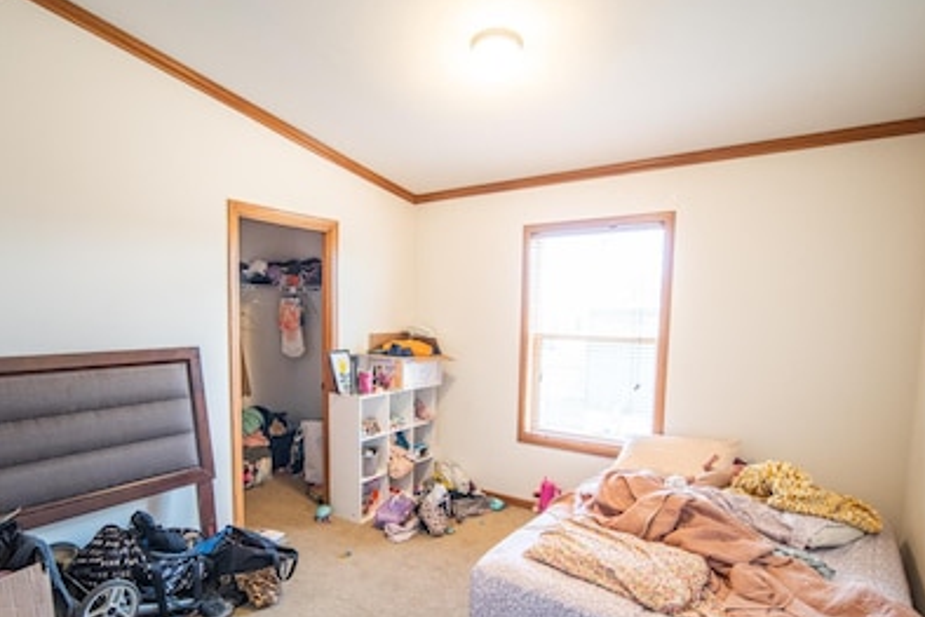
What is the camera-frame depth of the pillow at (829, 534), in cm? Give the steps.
Edge pixels: (784, 520), (866, 534)
True size across the line of sight ≈ 35.6 cm
Apparent size = √((866 − 784)² + (534 − 520)²) = 83 px
Focal length ≈ 480 px
Distance = focal length × true size ÷ apparent size = 480 × 35.6 ÷ 83 = 205.9 cm
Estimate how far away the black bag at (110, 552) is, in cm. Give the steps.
Edge pixels: (63, 569), (146, 569)
True size across the line of sight ≈ 36.7 cm
Apparent size = 146 − 63 = 83 px
Distance = focal length × true size ÷ apparent size = 480 × 36.7 ÷ 83 = 212.2 cm
